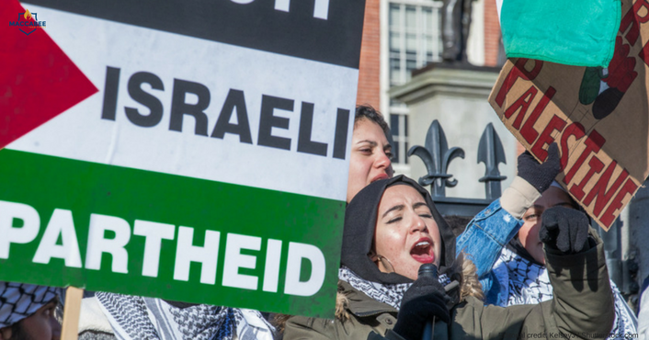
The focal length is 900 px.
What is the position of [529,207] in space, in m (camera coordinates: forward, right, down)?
(3.64, 0.83, 0.15)

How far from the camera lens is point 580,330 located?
9.00 feet

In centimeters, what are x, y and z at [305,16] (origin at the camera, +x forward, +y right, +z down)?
(262, -5, -45)

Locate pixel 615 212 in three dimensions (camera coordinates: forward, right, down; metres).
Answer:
(3.37, 1.08, 0.16)

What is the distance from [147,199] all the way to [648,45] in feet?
7.13

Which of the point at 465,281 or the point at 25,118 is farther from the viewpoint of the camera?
the point at 465,281

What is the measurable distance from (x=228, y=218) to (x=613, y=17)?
163 centimetres

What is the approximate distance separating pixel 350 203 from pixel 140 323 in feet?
2.96

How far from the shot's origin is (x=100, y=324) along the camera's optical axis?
3.24 meters

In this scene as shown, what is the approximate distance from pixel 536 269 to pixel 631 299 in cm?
123

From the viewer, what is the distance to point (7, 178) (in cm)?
229

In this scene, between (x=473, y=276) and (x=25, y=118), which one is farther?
(x=473, y=276)

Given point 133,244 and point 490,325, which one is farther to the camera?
point 490,325

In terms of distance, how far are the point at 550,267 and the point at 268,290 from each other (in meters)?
0.88

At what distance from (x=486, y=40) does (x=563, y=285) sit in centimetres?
1389

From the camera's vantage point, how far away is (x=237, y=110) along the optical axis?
8.25 feet

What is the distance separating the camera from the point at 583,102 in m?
3.41

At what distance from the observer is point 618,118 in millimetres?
3438

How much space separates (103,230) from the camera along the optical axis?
2.35 m

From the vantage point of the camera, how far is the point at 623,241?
4855 millimetres

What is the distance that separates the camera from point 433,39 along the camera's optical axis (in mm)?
17188
